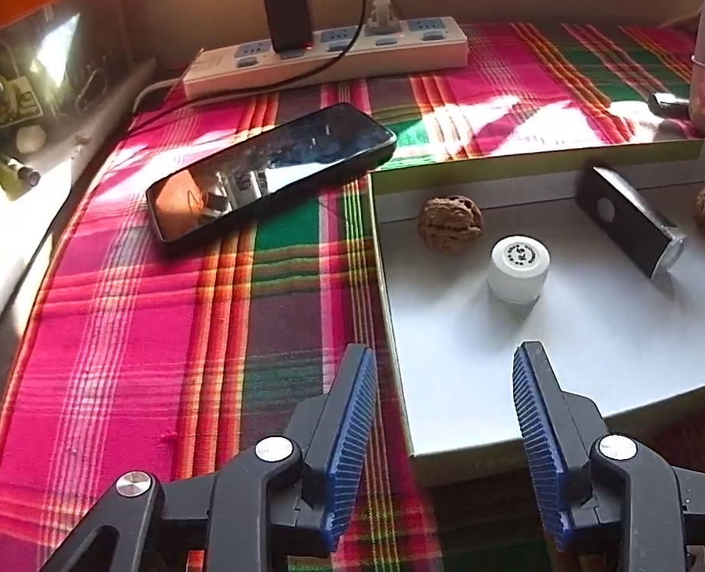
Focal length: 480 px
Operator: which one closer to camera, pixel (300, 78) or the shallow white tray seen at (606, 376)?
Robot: the shallow white tray seen at (606, 376)
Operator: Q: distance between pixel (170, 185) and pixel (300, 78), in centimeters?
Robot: 15.7 centimeters
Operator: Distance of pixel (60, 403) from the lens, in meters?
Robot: 0.211 meters
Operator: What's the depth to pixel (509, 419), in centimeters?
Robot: 17.6 centimeters
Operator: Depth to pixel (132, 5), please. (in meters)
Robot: 0.465 meters
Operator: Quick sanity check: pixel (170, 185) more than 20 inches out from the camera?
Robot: no
